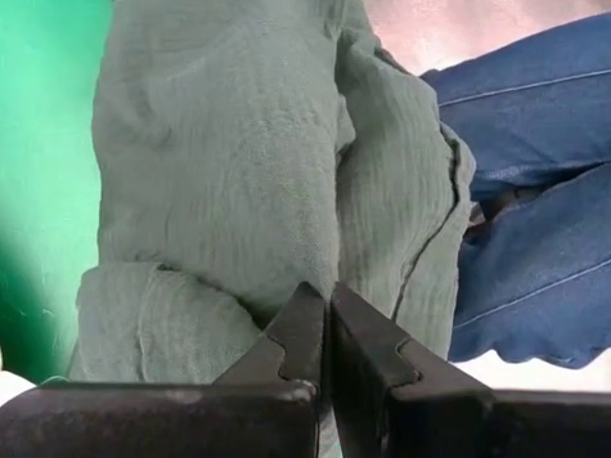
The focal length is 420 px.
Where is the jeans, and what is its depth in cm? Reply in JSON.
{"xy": [557, 106], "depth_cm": 48.7}
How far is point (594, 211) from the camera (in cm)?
46.9
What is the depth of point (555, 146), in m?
0.496
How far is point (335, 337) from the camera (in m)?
0.086
